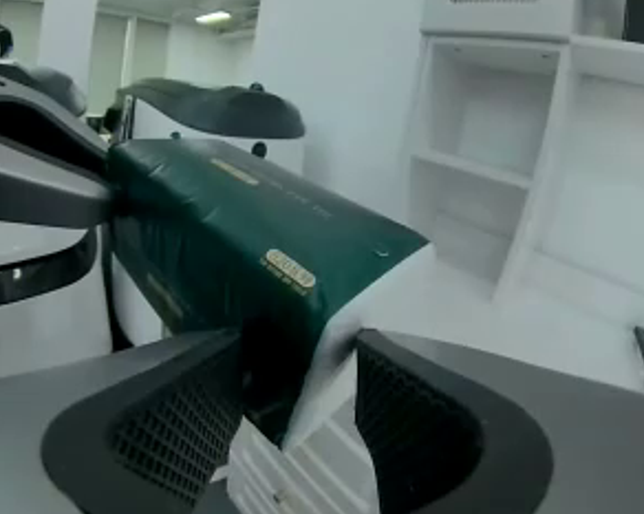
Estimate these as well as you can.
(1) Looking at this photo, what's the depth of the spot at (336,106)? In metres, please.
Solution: 1.134 m
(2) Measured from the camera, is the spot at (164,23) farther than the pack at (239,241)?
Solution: yes
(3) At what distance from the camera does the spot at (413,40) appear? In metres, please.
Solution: 0.852 m
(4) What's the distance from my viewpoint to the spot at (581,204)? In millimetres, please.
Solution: 666 mm
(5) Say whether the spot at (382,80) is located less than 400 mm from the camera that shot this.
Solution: no
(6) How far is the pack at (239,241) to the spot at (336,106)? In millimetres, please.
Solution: 1157 mm
